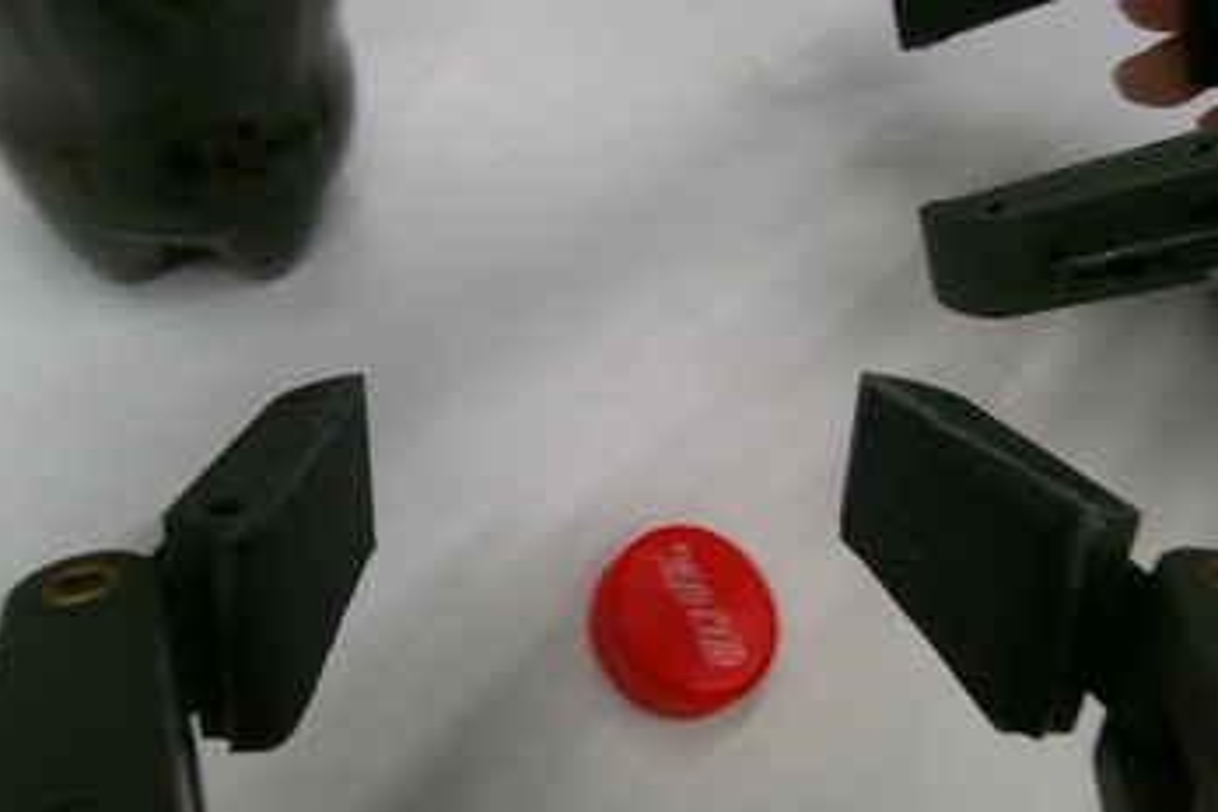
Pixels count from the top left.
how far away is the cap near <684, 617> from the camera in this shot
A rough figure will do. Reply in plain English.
Maybe 12 cm.
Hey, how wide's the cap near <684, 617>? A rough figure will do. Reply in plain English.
It's about 3 cm across.
